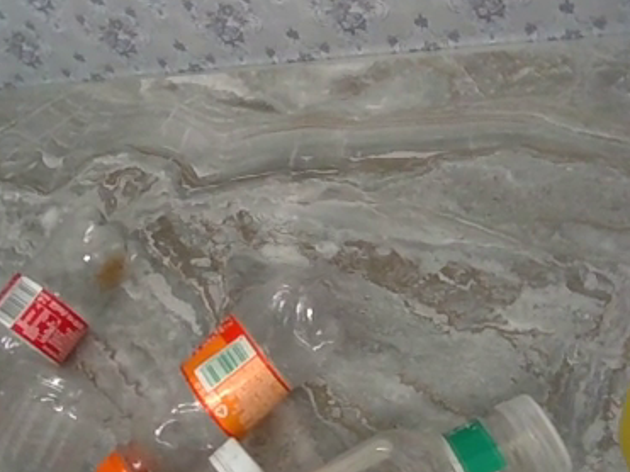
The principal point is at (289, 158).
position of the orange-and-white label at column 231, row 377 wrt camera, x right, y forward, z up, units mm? (-31, 353, -117)
